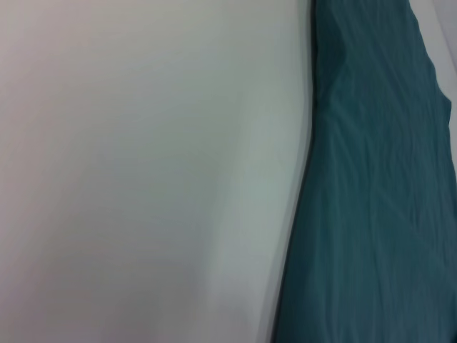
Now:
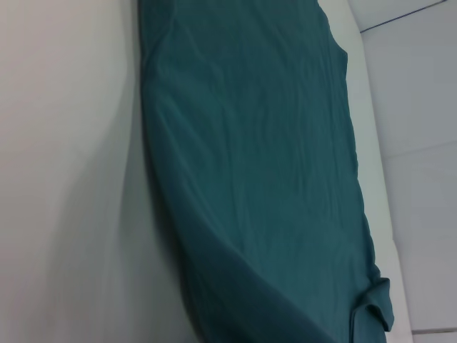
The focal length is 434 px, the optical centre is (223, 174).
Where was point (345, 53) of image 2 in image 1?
[449, 101]
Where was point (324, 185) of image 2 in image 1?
[432, 221]
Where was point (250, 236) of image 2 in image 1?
[380, 251]
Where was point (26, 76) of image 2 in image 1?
[258, 97]
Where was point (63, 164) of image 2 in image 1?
[275, 163]
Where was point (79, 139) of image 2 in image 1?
[283, 147]
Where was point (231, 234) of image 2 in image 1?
[368, 244]
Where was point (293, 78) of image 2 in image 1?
[409, 118]
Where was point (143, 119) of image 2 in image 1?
[314, 138]
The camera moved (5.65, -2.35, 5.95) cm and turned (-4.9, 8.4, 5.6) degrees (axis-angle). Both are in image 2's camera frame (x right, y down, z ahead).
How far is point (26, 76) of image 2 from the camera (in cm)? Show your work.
In image 1: (258, 97)
Lens distortion: small
With the camera's turn undone = (258, 97) rotated by (4.9, -8.4, -5.6) degrees = (185, 58)
Disparity in x = 185 - 26 = 159 px
Pixels from centre = 185 - 223 = -38 px
Depth = (focal length * move right - pixels from centre * move ahead) / disparity = (434 * 5.65 - (-38) * 5.95) / 159 = (2452.1 - (-226.1)) / 159 = 2678.2 / 159 = 16.8 cm
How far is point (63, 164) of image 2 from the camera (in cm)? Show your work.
In image 1: (275, 163)
Lens distortion: small
With the camera's turn undone = (275, 163) rotated by (4.9, -8.4, -5.6) degrees = (208, 124)
Disparity in x = 208 - 63 = 145 px
Pixels from centre = 208 - 223 = -15 px
Depth = (focal length * move right - pixels from centre * move ahead) / disparity = (434 * 5.65 - (-15) * 5.95) / 145 = (2452.1 - (-89.25)) / 145 = 2541.35 / 145 = 17.5 cm
